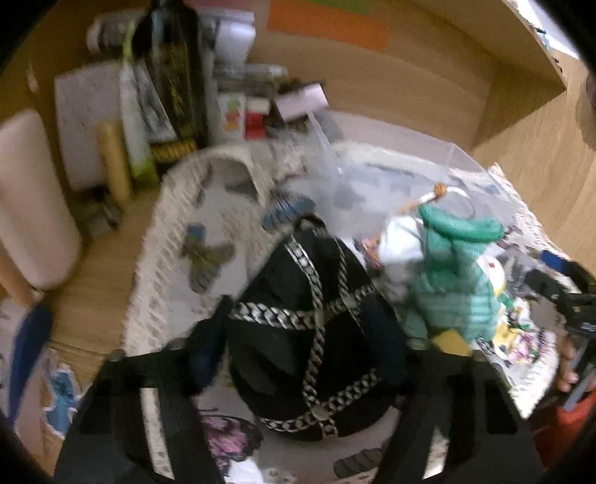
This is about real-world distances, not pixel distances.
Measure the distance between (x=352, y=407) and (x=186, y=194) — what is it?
0.215 meters

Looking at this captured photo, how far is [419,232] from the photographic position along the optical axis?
0.482 feet

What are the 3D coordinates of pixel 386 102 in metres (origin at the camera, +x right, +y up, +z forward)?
(0.170, 0.266, 0.358)

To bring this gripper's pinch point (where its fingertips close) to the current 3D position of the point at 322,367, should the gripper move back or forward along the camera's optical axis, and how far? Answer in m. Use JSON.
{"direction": "back", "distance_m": 0.043}

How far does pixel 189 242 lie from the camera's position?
0.170 meters

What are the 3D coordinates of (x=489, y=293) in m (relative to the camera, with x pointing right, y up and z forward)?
(0.121, -0.033, 0.104)

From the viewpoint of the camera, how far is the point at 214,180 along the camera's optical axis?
0.741 ft

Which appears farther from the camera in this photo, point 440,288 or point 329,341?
point 440,288

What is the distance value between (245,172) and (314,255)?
0.172 meters

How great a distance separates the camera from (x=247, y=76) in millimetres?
209

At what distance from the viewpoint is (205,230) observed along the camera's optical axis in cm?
18.5

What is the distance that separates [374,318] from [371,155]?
32.3 centimetres

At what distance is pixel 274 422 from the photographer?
0.072 meters

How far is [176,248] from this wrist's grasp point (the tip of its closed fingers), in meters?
0.104

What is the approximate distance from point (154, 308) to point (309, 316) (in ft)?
0.336

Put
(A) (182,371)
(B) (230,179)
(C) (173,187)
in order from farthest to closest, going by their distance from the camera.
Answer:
1. (B) (230,179)
2. (C) (173,187)
3. (A) (182,371)

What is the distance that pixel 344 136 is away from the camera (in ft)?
0.993

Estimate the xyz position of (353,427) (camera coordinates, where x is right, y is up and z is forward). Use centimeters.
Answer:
(2.6, -8.7, 7.8)

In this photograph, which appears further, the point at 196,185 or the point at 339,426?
the point at 196,185

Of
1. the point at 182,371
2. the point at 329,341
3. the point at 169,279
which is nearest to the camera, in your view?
the point at 182,371

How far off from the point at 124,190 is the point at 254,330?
0.801ft

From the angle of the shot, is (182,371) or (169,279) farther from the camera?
(169,279)

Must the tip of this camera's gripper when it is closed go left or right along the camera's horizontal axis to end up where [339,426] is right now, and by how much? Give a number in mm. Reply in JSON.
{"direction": "right", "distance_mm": 19}

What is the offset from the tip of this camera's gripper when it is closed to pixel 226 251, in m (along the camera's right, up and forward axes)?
(-0.055, 0.027, 0.040)

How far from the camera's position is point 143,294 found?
12.7cm

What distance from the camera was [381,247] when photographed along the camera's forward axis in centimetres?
16.0

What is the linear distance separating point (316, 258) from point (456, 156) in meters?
0.343
